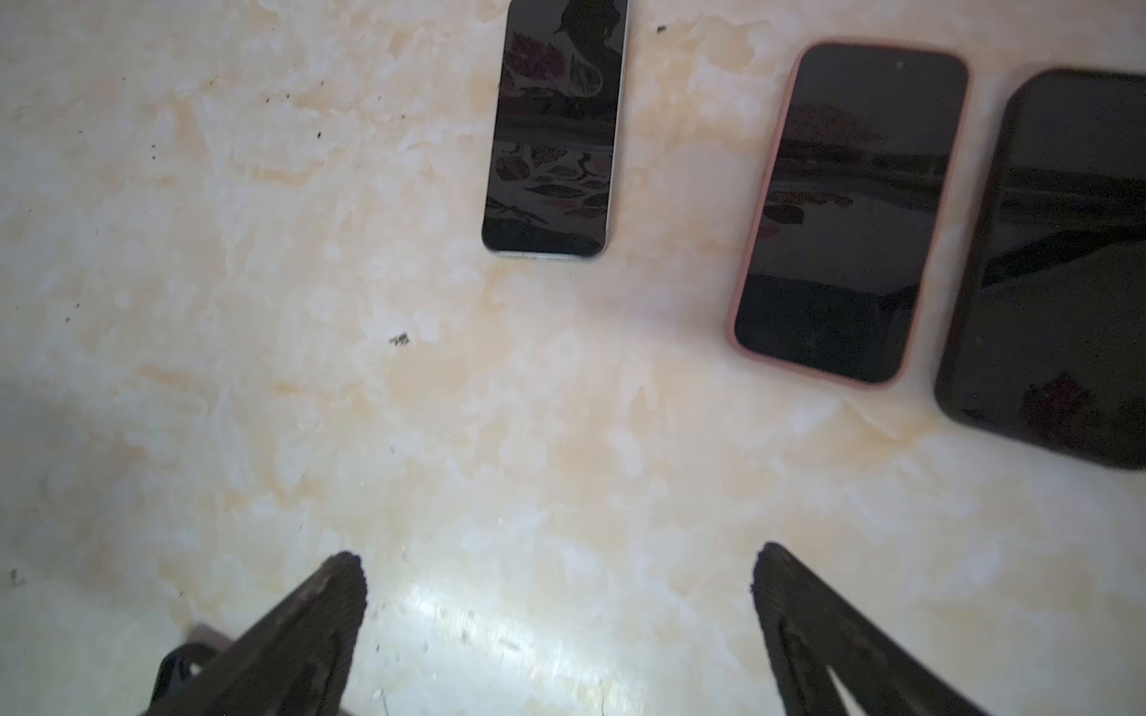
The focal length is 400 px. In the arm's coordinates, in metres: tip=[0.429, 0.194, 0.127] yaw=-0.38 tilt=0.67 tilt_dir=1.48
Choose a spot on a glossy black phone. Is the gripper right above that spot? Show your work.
Glossy black phone: at (1024, 369)
Spot straight below the gripper: (601, 485)
Offset right in the picture ≈ 0.177 m
Offset up in the picture ≈ 0.051 m
Picture right, in the arm's axes = (cos(yaw), sin(yaw)) = (cos(-0.38), sin(-0.38)) = (0.929, -0.371)
Picture up, in the arm's axes = (-sin(yaw), cos(yaw)) = (0.371, 0.929)
Move = offset right * picture right + offset up * picture up = 0.177 * (0.929, -0.371) + 0.051 * (0.371, 0.929) = (0.183, -0.018) m
Target = tip + move = (0.429, 0.194) + (0.183, -0.018) = (0.612, 0.176) m
Distance to move = sqrt(0.183^2 + (-0.018)^2) = 0.184 m
Lined up (within 0.02 m)? 0.184 >= 0.02, so no
